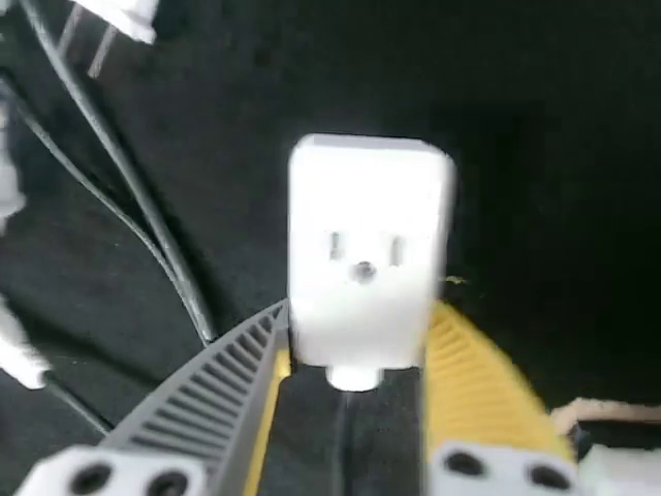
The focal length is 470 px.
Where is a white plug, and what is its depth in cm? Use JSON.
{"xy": [370, 198], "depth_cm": 10.1}
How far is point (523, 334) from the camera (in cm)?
13.1
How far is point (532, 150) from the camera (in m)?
0.120
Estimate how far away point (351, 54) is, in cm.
12.6
